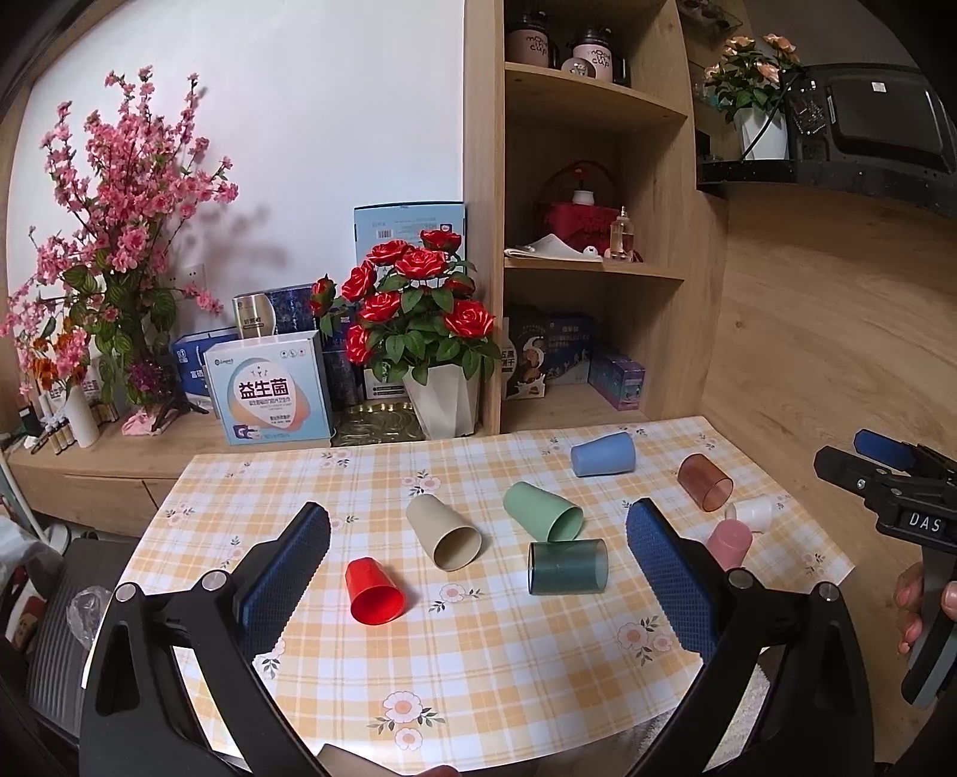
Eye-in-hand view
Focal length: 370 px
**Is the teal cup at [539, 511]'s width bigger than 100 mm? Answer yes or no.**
No.

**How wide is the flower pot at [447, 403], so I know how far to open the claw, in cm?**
12.9 cm.

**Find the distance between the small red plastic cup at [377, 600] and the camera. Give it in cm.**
38.3 cm.

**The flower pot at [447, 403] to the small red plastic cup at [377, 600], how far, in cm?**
41.2 cm.

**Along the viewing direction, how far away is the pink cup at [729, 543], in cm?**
32.6 cm.

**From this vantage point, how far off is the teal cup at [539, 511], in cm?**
46.8 cm.

